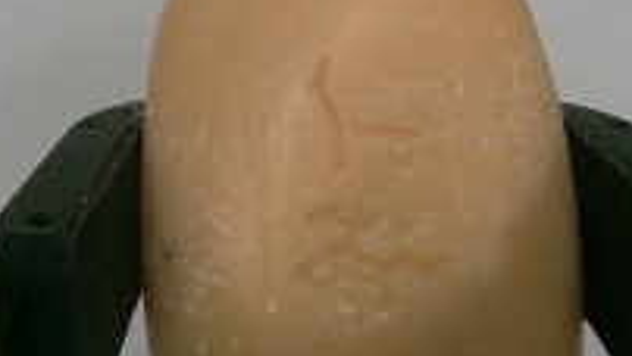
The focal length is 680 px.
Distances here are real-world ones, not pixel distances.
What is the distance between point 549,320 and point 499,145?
0.020 meters

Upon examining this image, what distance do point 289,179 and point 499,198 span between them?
2.3cm

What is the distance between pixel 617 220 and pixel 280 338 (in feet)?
0.139

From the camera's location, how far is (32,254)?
0.215ft

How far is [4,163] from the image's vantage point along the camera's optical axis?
7.64 inches

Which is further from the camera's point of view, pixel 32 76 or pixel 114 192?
pixel 32 76

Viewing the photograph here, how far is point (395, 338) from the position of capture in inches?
2.78

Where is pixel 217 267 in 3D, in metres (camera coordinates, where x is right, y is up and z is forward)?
(-0.011, -0.009, 0.073)

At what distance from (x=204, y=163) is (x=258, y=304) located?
0.016 m

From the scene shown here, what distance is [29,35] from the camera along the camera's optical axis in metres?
0.208

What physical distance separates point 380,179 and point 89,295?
0.033m

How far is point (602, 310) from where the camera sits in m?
0.088

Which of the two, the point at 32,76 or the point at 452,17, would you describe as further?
the point at 32,76

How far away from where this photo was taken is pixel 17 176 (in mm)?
193

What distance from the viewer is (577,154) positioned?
90 mm

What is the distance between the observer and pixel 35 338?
6.8 cm

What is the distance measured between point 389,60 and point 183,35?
25mm

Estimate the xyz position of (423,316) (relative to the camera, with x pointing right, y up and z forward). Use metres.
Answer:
(0.011, -0.014, 0.071)

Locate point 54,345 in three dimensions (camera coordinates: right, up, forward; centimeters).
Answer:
(-2.6, -1.7, 6.9)

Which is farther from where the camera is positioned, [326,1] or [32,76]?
[32,76]

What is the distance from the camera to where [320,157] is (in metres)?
0.073
